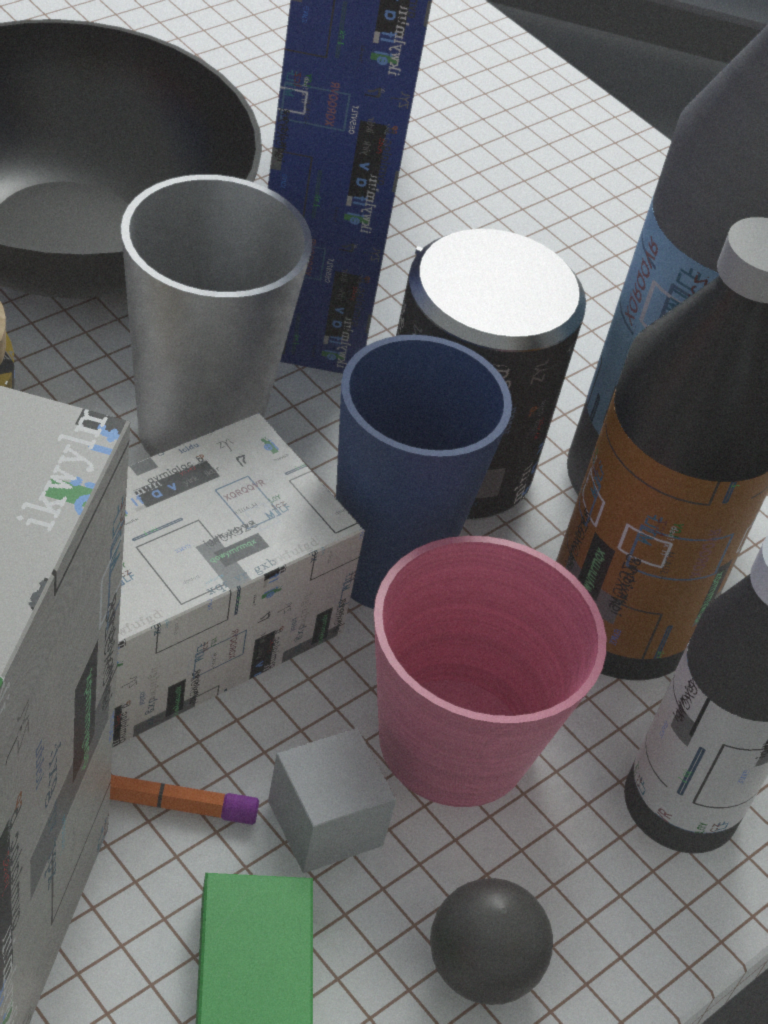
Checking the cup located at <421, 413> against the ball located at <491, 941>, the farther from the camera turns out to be the cup.
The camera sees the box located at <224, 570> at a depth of 0.627 m.
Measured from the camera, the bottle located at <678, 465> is 0.614 m away.
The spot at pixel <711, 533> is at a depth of 0.638 m.
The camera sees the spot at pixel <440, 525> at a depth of 0.667 m.
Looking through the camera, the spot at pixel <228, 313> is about 0.664 m away.
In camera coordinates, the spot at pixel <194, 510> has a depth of 0.645 m.
